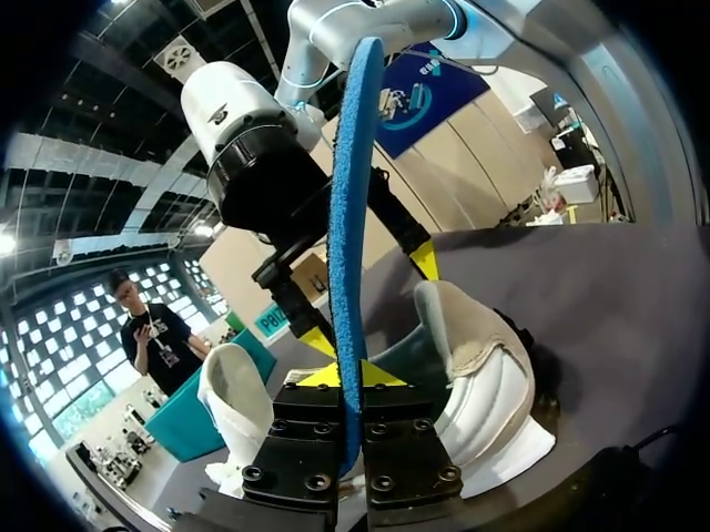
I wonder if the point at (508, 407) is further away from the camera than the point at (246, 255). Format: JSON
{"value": false}
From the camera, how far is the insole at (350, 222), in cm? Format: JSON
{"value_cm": 6.5}
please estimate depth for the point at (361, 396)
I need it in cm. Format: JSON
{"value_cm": 8.1}
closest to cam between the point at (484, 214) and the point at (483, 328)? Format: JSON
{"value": "point at (483, 328)"}
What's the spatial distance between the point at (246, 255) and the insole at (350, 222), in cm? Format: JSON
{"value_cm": 257.4}
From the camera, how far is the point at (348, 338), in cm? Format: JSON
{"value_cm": 7.5}
